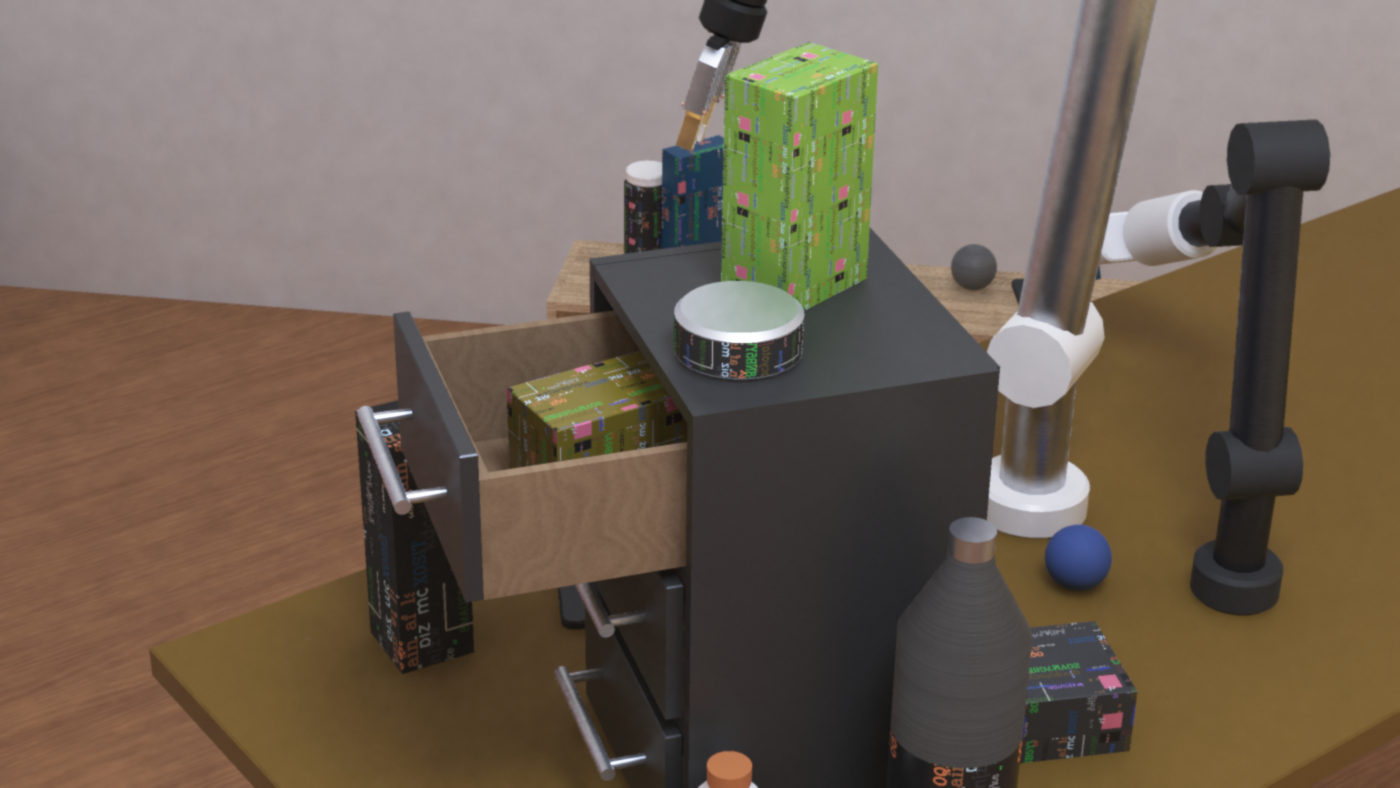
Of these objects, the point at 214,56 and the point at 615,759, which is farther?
the point at 214,56

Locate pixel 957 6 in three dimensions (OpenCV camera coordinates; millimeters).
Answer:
(448, -675, 3921)

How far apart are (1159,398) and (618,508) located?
93.7 centimetres

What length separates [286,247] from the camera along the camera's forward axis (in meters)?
4.34

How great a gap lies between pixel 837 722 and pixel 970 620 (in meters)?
0.18

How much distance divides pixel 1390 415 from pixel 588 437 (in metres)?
1.03

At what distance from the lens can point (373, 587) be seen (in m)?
1.83

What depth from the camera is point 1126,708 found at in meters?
1.72

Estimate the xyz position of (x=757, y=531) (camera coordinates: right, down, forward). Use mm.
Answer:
(37, 90, 1469)

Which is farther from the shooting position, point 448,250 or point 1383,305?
point 448,250

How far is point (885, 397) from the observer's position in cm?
145.1

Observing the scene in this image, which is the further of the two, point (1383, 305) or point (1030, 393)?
point (1383, 305)

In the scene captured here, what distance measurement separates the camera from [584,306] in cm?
294.3

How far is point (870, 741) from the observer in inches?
62.43

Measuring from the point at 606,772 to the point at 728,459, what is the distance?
0.29 m

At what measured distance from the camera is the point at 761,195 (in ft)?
4.93

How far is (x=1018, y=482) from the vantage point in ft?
6.57
